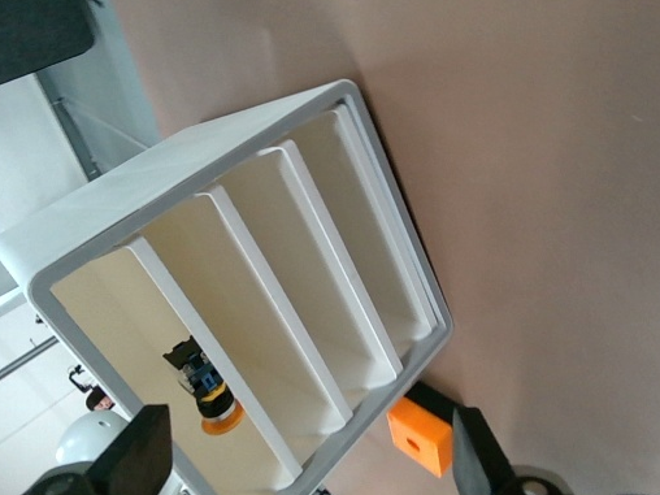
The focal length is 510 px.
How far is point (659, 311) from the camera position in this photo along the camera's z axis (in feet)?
1.124

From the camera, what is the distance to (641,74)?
0.887ft

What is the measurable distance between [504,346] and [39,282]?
0.399 metres

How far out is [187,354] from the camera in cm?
38.4

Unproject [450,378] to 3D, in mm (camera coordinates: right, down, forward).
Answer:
(144, 157, 600)

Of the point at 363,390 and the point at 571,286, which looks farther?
the point at 363,390

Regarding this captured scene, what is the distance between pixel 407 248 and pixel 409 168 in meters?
0.082

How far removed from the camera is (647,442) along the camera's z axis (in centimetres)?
42.0

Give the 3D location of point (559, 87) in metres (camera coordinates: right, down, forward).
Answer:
(0.143, -0.100, 0.309)

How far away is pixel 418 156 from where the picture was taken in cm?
43.0

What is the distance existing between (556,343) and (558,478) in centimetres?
20.1

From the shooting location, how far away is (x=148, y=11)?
0.622 meters

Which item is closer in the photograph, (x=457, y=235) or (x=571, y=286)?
(x=571, y=286)

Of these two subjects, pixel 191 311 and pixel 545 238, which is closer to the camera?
pixel 191 311

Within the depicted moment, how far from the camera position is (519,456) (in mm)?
583

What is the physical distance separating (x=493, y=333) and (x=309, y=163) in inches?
9.58

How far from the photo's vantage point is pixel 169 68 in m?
0.665

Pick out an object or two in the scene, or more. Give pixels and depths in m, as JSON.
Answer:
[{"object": "compartment box", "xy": [303, 481], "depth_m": 0.436}]
